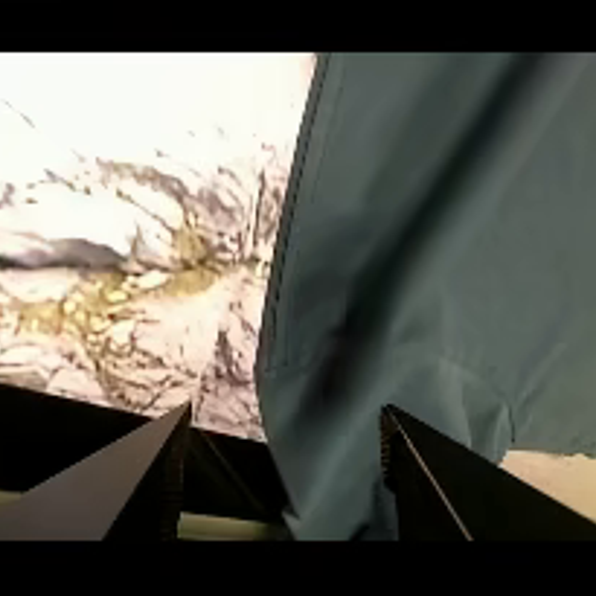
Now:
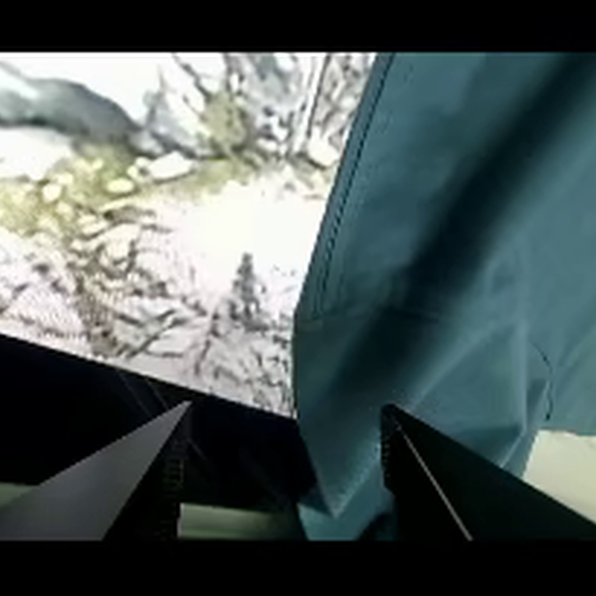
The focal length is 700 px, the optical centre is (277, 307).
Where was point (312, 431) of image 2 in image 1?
[289, 461]
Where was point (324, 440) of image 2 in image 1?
[299, 468]
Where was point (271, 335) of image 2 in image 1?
[246, 386]
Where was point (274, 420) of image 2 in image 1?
[257, 453]
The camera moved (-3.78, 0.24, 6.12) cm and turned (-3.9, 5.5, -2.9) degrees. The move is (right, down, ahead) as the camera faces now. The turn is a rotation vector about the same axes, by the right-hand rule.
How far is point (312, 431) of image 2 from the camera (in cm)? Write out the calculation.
Match in image 1: (289, 461)
Lens distortion: small
Without the rotation = (289, 461) rotated by (3.9, -5.5, 2.9) degrees = (215, 411)
Shift in x = 215 - 312 = -97 px
Pixels from centre = 215 - 277 = -62 px
Depth = (focal length * move right - pixels from centre * move ahead) / shift = (700 * (-3.78) - (-62) * 6.12) / (-97) = (-2646 - (-379.44)) / (-97) = -2266.56 / (-97) = 23.4 cm
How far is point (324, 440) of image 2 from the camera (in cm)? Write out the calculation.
Match in image 1: (299, 468)
Lens distortion: small
Without the rotation = (299, 468) rotated by (3.9, -5.5, 2.9) degrees = (225, 418)
Shift in x = 225 - 324 = -99 px
Pixels from centre = 225 - 277 = -52 px
Depth = (focal length * move right - pixels from centre * move ahead) / shift = (700 * (-3.78) - (-52) * 6.12) / (-99) = (-2646 - (-318.24)) / (-99) = -2327.76 / (-99) = 23.5 cm
